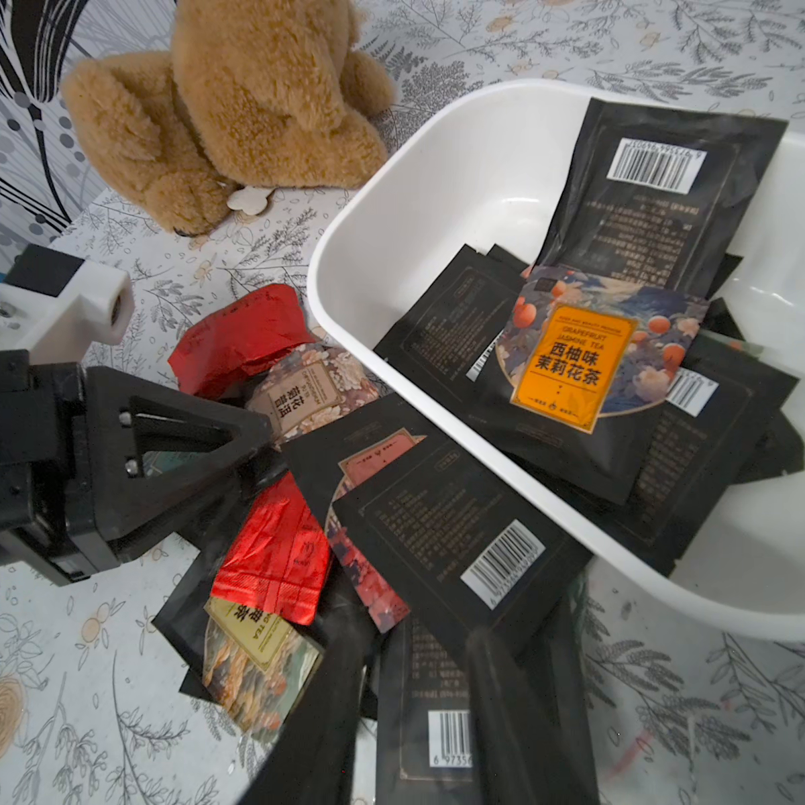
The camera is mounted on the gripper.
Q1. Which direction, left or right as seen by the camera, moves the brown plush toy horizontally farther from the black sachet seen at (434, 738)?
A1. Left.

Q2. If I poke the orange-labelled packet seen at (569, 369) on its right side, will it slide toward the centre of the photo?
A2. Yes.

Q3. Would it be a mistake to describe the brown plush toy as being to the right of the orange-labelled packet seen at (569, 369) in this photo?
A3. Yes.

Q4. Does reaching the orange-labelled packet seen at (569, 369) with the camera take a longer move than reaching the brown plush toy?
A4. No.

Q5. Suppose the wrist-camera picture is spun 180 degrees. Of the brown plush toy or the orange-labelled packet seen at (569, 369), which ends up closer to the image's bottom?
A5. The brown plush toy.

